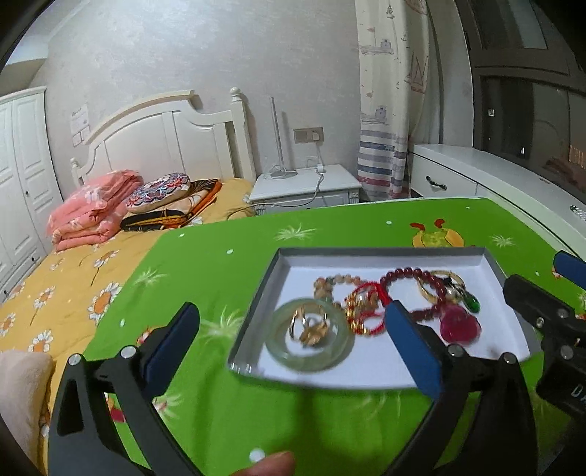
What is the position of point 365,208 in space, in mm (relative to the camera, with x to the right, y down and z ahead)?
(144, -64, 429)

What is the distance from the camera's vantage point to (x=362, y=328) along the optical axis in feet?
0.66

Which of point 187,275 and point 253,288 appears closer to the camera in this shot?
point 253,288

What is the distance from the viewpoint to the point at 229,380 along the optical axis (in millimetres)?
174

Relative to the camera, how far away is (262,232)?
0.40 m

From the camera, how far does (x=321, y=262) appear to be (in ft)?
0.95

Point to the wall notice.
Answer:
[80, 119]

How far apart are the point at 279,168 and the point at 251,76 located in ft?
1.99

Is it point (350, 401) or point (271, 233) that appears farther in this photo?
point (271, 233)

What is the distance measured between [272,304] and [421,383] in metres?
0.19

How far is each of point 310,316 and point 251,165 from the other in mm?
1229

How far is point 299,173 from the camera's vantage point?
1.25 metres

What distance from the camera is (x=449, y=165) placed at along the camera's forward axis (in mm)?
577

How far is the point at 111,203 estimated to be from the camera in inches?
37.87

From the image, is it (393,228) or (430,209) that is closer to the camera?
(393,228)

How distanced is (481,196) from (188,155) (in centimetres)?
146.7

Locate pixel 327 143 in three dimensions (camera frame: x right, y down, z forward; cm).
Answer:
(21.1, -59.3, 127.7)

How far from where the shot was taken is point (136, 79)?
3.098 ft
